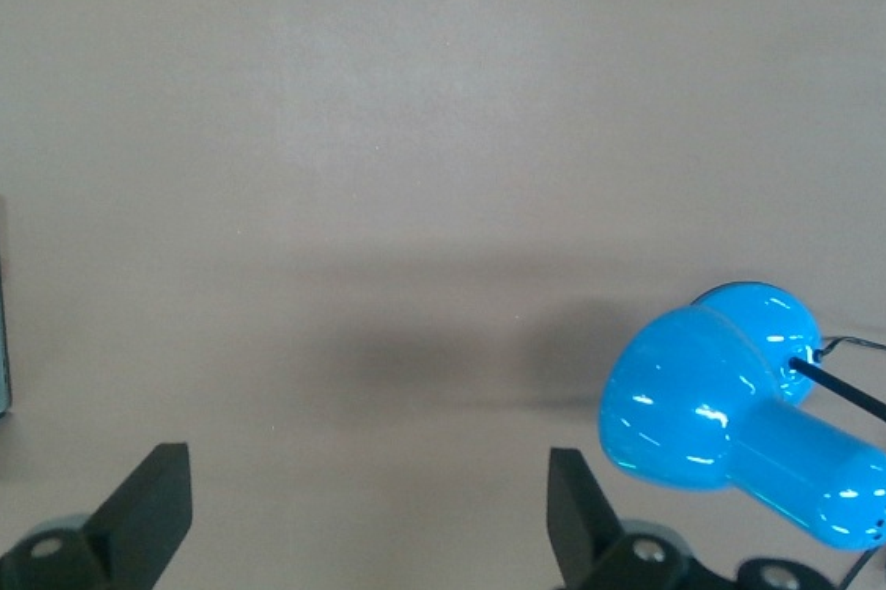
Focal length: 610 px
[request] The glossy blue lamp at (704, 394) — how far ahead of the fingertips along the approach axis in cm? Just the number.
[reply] 16.2
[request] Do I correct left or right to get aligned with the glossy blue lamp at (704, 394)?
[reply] right
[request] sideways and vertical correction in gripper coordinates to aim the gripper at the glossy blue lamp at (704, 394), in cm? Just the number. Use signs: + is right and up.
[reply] [17.0, -4.4]
